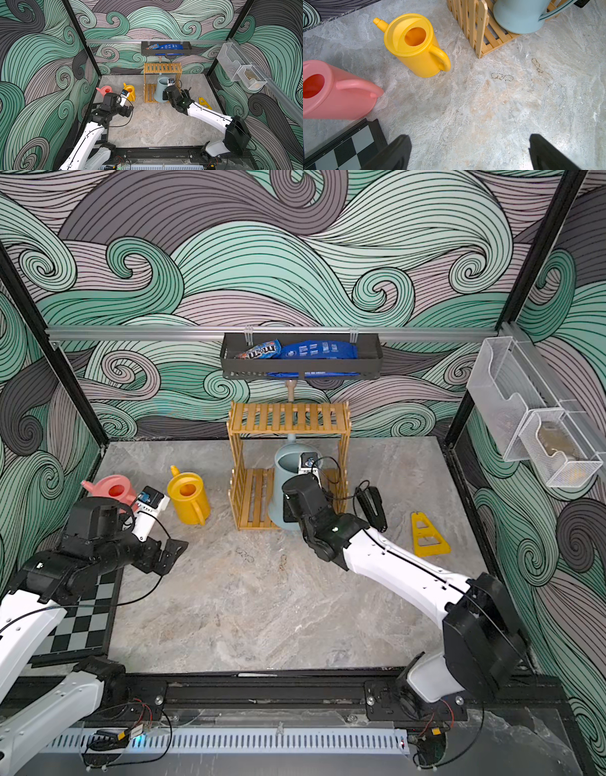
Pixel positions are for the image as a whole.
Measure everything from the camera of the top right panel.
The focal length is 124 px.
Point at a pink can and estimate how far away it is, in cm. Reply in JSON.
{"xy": [332, 95], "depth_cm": 21.2}
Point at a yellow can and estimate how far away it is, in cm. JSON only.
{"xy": [417, 61], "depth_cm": 24.5}
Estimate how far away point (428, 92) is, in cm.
31.7
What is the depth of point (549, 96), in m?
0.311
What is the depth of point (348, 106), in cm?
24.5
